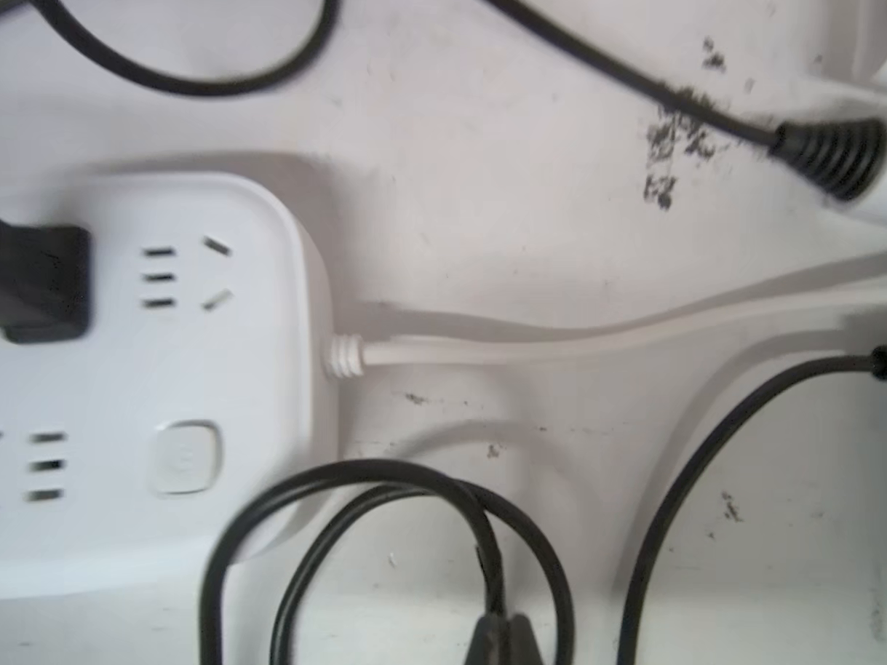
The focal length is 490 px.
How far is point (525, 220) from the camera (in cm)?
16.7
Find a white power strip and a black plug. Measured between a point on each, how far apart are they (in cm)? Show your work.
White power strip: at (77, 462), depth ≈ 11.6 cm
Black plug: at (19, 271), depth ≈ 10.6 cm
Gap in the image plane ≈ 4.1 cm
Depth gap = 11.6 - 10.6 = 1.0 cm
Distance = √(gap in the image plane² + depth gap²) = √(4.1² + 1.0²) = 4.2 cm
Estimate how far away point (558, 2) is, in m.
0.18
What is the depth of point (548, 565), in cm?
14.5
